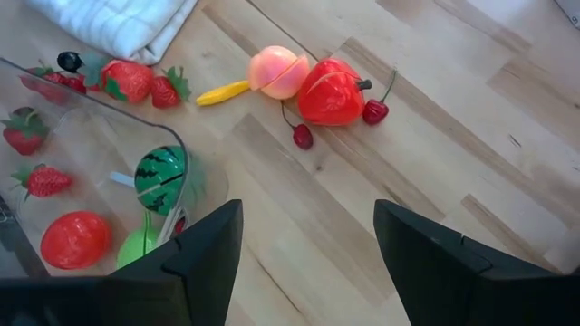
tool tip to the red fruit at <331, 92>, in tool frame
Right 25 mm, up 22 mm, forward 156 mm.
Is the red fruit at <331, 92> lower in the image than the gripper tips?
No.
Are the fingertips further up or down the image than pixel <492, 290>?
Up.
